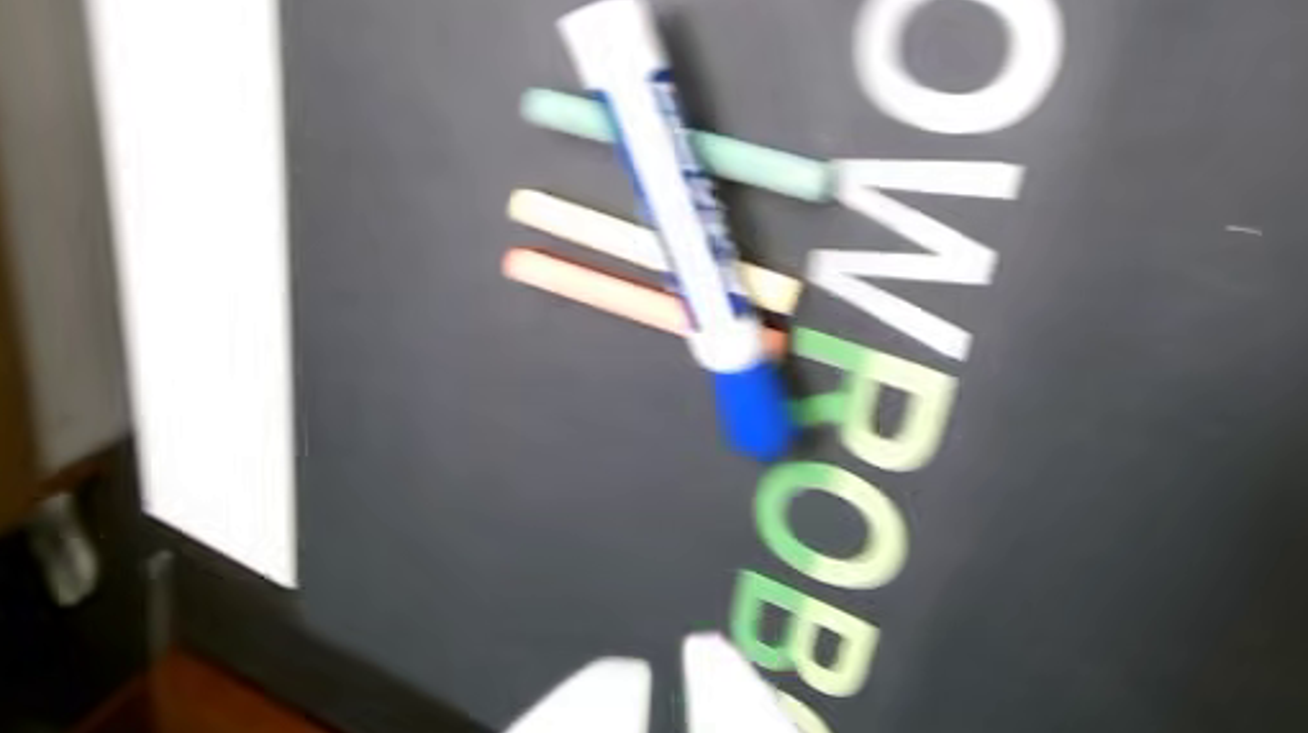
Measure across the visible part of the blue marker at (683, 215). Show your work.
Real size ≈ 11.9 cm
Endpoints: (598, 2), (779, 454)
Apparent size = √((779 − 598)² + (454 − 2)²) = 487 px
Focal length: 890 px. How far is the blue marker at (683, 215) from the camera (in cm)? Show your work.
Distance from the camera = focal length × real size ÷ apparent size = 890 × 11.9 ÷ 487 = 21.7 cm
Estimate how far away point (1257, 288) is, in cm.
19.0
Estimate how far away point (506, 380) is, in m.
0.282
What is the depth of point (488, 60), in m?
0.247
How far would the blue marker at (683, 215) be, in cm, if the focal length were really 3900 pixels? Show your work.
Distance from the camera = focal length × real size ÷ apparent size = 3900 × 11.9 ÷ 487 = 95.3 cm
